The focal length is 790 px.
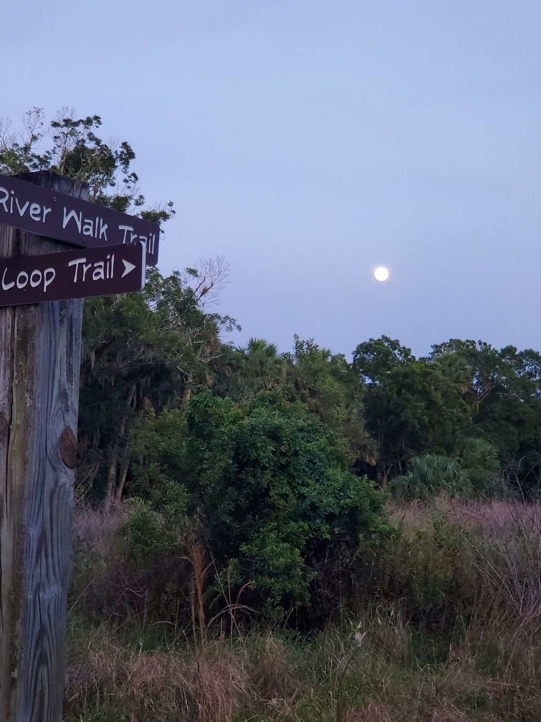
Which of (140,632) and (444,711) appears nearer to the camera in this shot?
(444,711)

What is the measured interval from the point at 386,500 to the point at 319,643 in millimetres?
2195

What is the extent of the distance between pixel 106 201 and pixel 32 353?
22.6 metres

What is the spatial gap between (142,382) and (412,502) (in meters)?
15.6

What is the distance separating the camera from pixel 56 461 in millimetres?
3101

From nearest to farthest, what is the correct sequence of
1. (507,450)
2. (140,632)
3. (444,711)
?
1. (444,711)
2. (140,632)
3. (507,450)

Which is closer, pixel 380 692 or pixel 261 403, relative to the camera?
pixel 380 692

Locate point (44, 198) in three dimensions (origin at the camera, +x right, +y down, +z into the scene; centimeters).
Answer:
(-91, -65, 319)

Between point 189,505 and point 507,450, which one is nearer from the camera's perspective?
point 189,505

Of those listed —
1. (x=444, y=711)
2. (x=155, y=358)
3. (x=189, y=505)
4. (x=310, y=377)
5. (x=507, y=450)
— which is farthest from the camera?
(x=507, y=450)

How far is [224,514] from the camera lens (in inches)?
273

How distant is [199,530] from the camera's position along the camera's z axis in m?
7.32

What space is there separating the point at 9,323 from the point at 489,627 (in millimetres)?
4227

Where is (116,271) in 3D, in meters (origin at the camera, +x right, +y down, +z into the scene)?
(-0.58, -0.33, 2.97)

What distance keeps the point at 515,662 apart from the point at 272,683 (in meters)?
1.62

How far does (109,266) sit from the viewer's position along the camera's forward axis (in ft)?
9.80

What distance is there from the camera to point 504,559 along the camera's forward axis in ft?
21.4

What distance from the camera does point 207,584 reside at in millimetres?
7045

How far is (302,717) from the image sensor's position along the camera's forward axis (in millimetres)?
4329

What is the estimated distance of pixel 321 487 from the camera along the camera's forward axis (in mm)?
7166

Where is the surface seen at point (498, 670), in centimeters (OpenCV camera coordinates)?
(146, 198, 507)

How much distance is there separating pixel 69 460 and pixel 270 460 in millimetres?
4024

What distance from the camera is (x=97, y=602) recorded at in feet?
22.9
